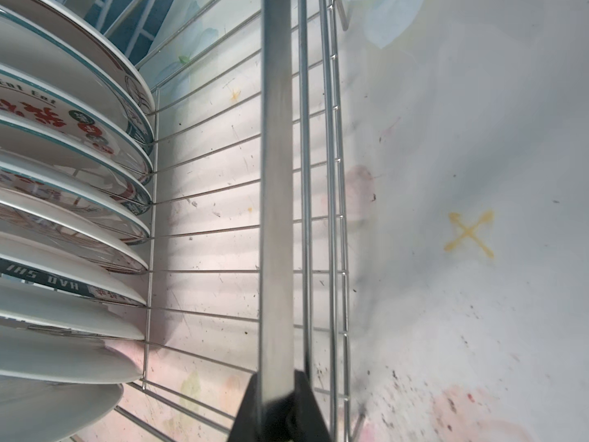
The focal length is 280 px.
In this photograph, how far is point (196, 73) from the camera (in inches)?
11.25

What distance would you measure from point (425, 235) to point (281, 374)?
115 mm

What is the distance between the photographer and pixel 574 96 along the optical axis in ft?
0.433

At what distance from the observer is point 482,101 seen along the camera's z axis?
15.0 cm

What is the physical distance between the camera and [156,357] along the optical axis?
0.279 meters

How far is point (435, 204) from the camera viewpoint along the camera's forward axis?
0.511 ft

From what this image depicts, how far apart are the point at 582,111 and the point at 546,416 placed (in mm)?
124

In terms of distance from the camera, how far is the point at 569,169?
0.427 ft

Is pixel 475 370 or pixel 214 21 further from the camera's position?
pixel 214 21

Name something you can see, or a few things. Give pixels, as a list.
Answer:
- plates (2,269)

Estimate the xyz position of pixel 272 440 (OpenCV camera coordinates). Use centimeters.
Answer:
(-0.6, 5.4, 7.1)

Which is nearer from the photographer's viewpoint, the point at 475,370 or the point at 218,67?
the point at 475,370

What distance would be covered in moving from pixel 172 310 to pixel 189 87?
0.718ft

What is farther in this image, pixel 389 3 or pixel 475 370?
pixel 389 3

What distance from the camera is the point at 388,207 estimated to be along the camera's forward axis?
169mm

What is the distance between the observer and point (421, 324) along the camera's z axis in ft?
0.504

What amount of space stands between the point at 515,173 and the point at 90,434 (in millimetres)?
522

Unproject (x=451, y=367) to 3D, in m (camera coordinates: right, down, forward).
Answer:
(0.079, 0.069, 0.144)
